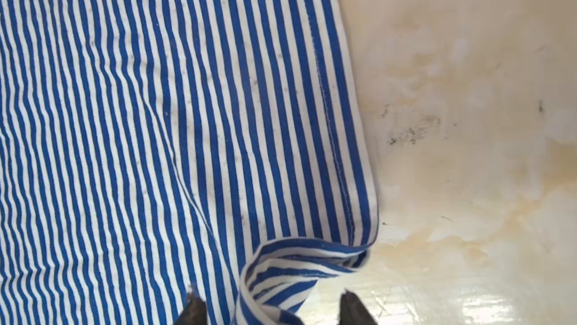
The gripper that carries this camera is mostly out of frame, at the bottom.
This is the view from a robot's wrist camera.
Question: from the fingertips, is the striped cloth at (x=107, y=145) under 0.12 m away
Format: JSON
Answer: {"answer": false}

